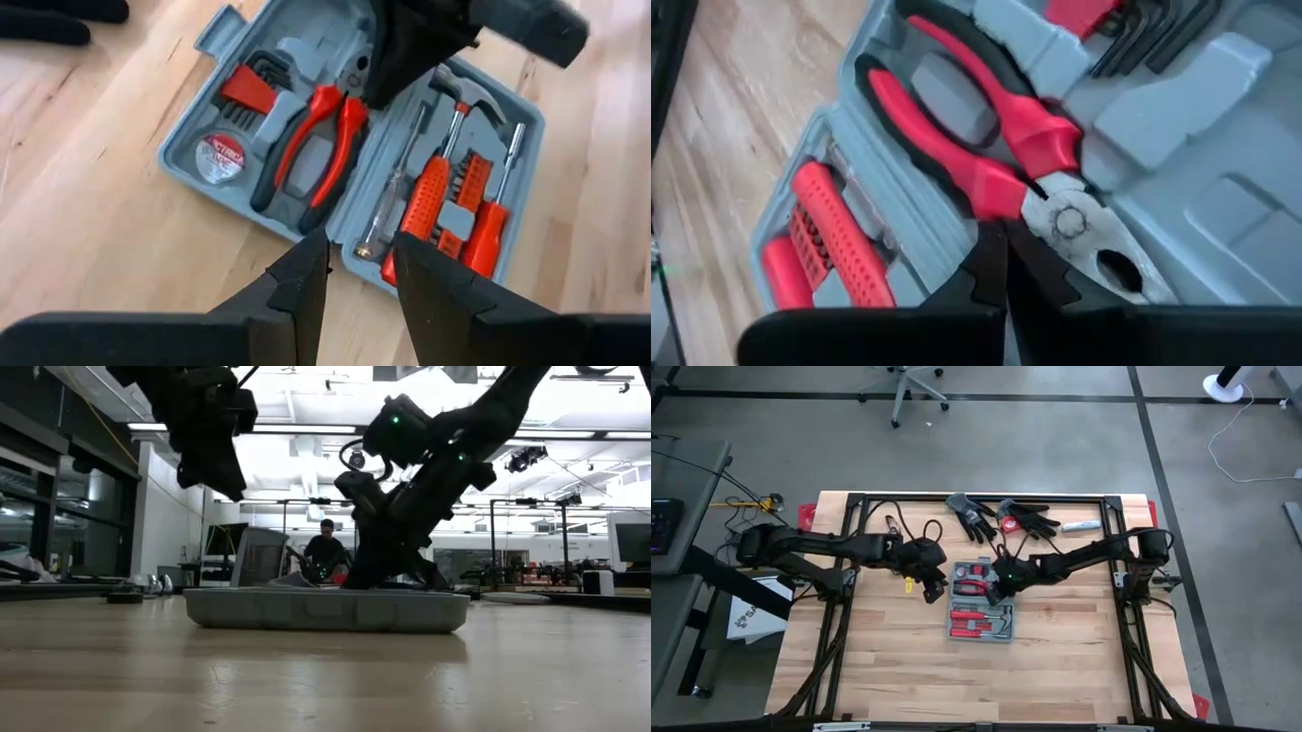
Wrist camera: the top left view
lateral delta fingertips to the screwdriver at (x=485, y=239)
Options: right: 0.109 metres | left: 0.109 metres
right: 0.109 metres
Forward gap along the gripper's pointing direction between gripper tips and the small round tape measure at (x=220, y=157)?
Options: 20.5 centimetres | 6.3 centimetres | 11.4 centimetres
11.4 centimetres
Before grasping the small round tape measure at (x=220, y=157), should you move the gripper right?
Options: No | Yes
No
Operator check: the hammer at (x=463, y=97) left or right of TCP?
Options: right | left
right
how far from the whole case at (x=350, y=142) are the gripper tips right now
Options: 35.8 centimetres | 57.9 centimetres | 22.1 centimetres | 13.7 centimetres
13.7 centimetres
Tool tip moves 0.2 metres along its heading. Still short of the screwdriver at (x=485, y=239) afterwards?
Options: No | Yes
No
